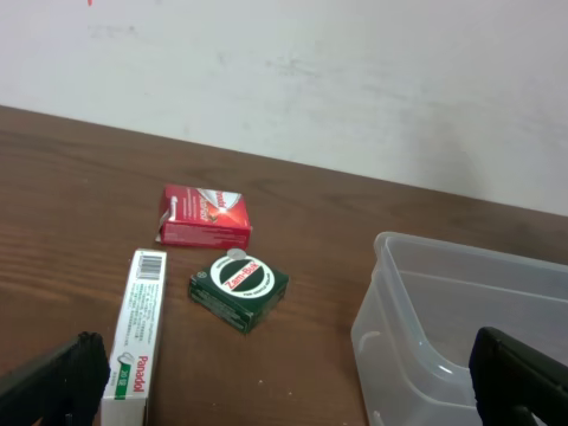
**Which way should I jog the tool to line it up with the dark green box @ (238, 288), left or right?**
left

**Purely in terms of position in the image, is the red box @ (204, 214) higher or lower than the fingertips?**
Higher.

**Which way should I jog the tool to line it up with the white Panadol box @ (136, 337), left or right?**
left

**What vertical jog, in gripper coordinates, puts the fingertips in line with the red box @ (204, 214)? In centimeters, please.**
down 9.8

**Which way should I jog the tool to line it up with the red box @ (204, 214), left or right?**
left

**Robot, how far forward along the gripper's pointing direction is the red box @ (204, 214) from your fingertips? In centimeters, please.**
27.5

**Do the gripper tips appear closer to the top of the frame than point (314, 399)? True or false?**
True.

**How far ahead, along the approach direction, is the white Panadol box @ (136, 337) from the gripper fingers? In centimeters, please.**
10.0

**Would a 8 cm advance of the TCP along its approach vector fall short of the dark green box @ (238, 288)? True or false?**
True.

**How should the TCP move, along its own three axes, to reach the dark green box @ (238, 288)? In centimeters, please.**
left 3.4, down 12.3, forward 18.9

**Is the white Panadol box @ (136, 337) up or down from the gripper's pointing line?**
down

